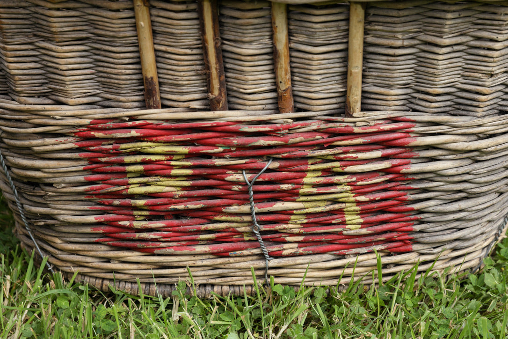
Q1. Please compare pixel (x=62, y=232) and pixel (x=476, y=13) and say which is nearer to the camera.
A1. Pixel (x=476, y=13).

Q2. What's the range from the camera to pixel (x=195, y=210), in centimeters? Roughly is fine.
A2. 89cm.

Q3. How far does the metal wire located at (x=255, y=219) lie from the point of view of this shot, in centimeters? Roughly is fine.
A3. 88cm.

